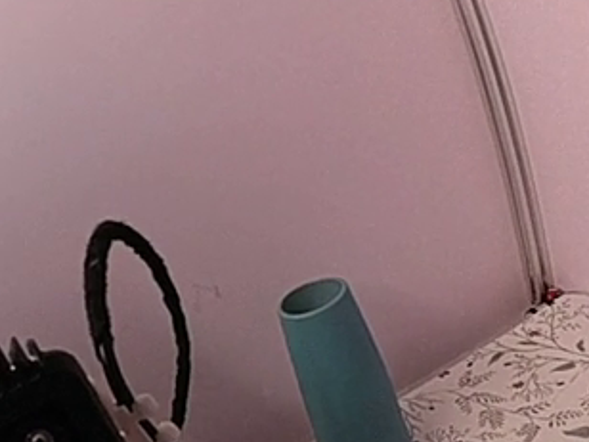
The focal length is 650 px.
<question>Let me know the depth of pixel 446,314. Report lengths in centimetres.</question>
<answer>87.1 centimetres.</answer>
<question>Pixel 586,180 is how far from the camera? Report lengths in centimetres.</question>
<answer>77.0 centimetres.</answer>
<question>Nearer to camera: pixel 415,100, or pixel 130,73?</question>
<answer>Pixel 130,73.</answer>
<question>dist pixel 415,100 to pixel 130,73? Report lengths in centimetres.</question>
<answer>35.3 centimetres.</answer>
